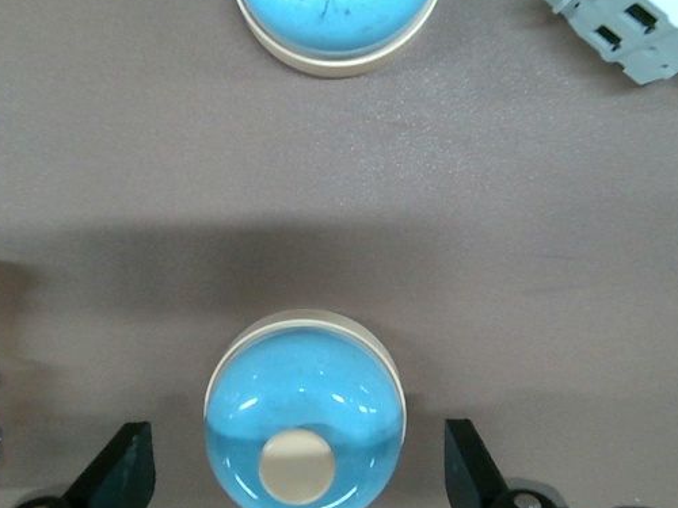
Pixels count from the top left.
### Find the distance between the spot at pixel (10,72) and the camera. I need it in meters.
0.162

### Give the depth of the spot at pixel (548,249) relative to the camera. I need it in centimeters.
16.9

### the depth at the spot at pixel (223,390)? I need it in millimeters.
149

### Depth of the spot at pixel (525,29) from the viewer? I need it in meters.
0.161

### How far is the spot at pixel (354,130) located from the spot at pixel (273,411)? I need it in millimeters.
87

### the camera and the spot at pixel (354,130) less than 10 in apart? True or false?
true

